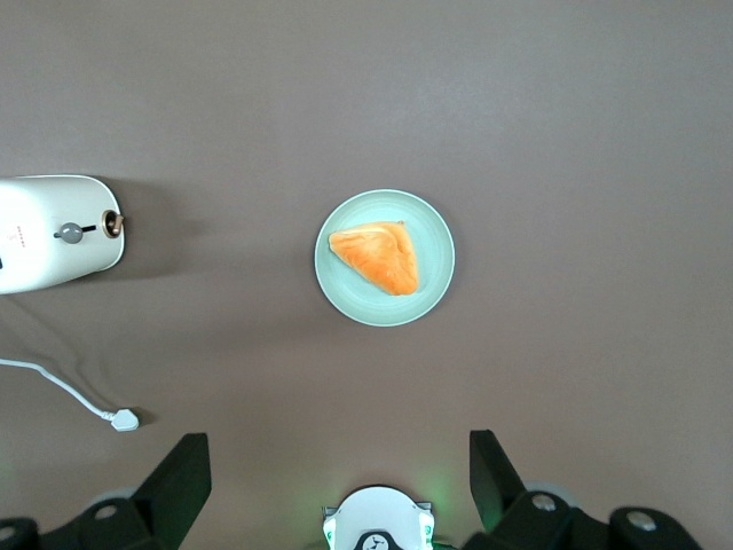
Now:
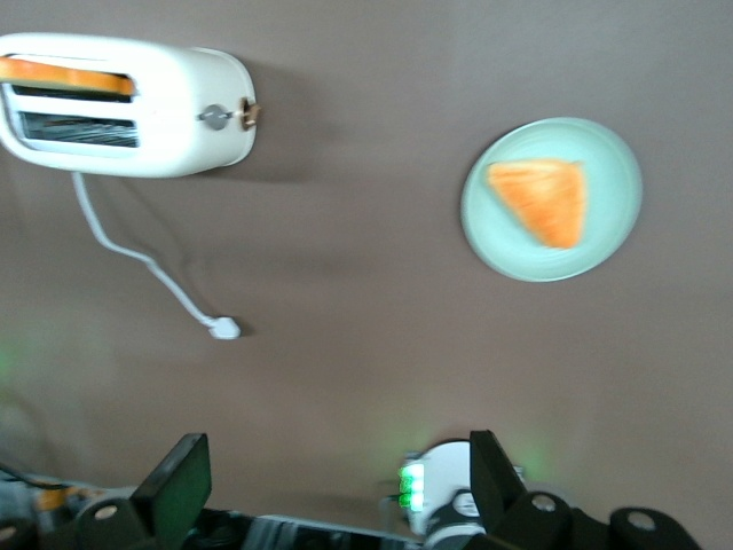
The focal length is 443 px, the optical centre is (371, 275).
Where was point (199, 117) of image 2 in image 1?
[55, 235]
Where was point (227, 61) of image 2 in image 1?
[87, 182]
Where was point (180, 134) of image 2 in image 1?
[38, 252]
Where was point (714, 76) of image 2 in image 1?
[483, 143]
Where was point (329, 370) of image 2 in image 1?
[232, 442]
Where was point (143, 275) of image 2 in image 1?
[38, 383]
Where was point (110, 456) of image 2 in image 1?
out of view
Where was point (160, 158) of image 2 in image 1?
[23, 274]
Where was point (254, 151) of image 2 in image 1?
[128, 253]
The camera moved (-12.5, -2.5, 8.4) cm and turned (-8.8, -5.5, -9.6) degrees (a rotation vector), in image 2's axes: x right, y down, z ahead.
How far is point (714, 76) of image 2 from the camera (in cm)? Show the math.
Match in image 1: (483, 143)
Lens distortion: small
Without the rotation = (483, 143) rotated by (8.8, 5.5, 9.6) degrees = (566, 86)
Shift in x = 566 − 714 = -148 px
Pixels from centre = 566 − 371 = 195 px
Depth = (focal length × move right − pixels from centre × move ahead) ÷ shift = (443 × (-12.5) − 195 × 8.4) ÷ (-148) = (-5537.5 − 1638) ÷ (-148) = -7175.5 ÷ (-148) = 48.5 cm
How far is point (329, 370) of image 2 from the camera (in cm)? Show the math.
Match in image 1: (232, 442)
Lens distortion: small
Without the rotation = (232, 442) rotated by (8.8, 5.5, 9.6) degrees = (263, 345)
Shift in x = 263 − 329 = -66 px
Pixels from centre = 263 − 371 = -108 px
Depth = (focal length × move right − pixels from centre × move ahead) ÷ shift = (443 × (-12.5) − (-108) × 8.4) ÷ (-66) = (-5537.5 − (-907.2)) ÷ (-66) = -4630.3 ÷ (-66) = 70.2 cm
